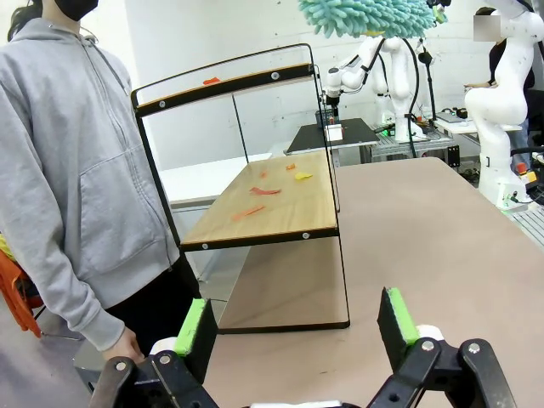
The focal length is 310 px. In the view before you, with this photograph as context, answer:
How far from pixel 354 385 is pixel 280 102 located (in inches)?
135.05

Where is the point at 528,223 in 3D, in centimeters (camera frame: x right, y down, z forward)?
(78.7, 4.7, 71.5)

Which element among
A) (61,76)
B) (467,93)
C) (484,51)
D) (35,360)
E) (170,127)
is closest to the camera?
(61,76)

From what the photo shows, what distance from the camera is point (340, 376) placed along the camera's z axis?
1.072 ft

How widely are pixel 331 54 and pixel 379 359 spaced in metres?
3.459

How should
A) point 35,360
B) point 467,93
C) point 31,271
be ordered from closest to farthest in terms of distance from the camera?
point 31,271, point 467,93, point 35,360

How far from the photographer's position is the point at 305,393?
316 millimetres

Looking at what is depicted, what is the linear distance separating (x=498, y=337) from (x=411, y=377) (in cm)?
36.2

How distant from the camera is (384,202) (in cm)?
75.3

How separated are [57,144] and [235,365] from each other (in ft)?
1.404

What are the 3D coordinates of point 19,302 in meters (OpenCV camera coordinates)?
(-1.422, 0.524, 1.249)

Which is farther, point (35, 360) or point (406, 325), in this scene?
point (35, 360)

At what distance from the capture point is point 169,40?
216.3cm

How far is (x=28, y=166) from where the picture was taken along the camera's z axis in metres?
0.341

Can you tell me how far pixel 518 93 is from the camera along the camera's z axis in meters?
0.666

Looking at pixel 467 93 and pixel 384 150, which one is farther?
pixel 384 150

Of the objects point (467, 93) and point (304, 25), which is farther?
point (304, 25)

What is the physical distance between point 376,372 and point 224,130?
119.02 inches

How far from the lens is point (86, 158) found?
452mm

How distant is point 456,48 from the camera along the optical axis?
2845 millimetres

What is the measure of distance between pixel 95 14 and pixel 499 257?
2.265 metres

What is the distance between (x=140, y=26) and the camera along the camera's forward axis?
1.756 m

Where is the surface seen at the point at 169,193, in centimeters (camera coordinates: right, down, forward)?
(-44.8, -6.7, 129.1)
